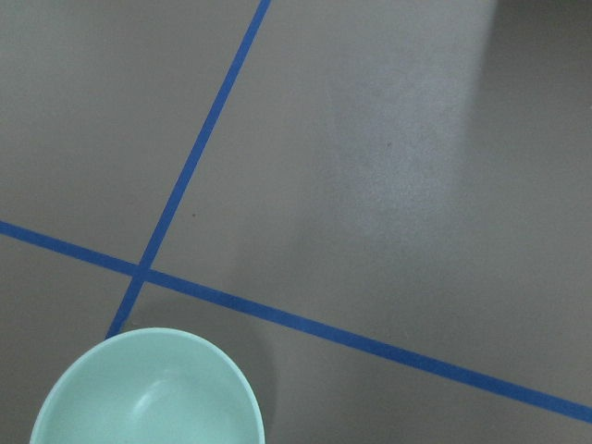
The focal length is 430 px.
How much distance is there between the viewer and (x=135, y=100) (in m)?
0.382

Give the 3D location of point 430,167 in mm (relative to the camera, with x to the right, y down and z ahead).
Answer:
(109, -43, 345)

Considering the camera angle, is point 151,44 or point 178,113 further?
point 151,44

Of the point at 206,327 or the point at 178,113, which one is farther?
the point at 178,113

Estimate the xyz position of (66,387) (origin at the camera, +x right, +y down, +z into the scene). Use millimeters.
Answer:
(-139, 101, 257)

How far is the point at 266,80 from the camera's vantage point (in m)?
0.382

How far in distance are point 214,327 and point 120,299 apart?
3.00 inches

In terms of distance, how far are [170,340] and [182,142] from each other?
0.173m

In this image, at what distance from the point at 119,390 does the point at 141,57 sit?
29.0 centimetres

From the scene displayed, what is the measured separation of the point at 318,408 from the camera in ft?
0.956

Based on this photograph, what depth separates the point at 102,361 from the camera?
0.267m

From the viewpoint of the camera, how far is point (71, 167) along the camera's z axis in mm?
364

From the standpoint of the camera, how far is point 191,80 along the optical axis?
1.267 ft

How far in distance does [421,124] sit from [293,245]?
149 mm

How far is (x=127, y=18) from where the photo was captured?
0.415 m

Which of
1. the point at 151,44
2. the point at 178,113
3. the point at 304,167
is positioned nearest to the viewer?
the point at 304,167

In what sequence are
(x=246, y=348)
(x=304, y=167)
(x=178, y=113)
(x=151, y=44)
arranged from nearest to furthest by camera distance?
(x=246, y=348), (x=304, y=167), (x=178, y=113), (x=151, y=44)

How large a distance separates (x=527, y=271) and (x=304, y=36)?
0.277 m

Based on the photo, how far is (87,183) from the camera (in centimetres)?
35.8

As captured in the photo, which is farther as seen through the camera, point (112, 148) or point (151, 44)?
point (151, 44)

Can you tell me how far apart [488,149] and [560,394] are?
18.7 centimetres

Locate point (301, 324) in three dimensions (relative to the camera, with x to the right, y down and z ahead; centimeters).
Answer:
(0.4, 7.6, 31.1)

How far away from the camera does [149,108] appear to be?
1.243 ft
